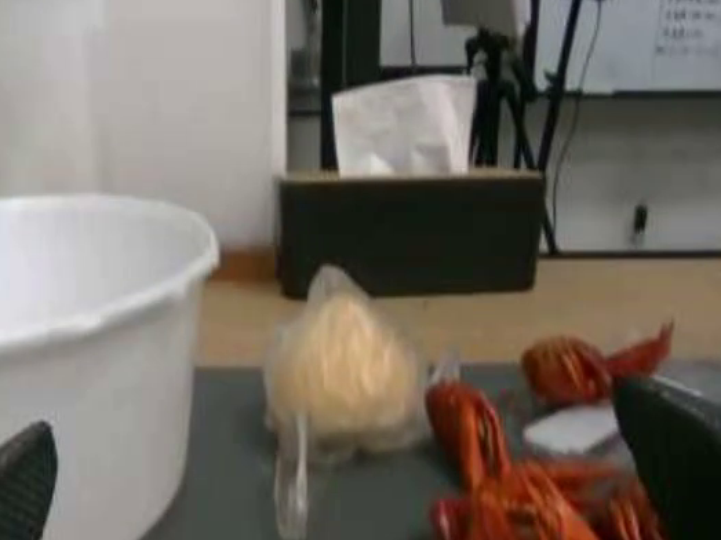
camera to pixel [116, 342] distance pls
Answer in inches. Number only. 8.8
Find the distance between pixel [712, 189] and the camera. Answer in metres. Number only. 2.854
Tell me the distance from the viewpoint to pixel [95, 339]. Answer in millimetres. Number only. 215
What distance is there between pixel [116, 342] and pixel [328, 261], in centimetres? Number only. 35.6
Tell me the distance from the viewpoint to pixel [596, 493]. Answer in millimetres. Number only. 290
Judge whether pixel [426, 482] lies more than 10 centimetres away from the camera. Yes
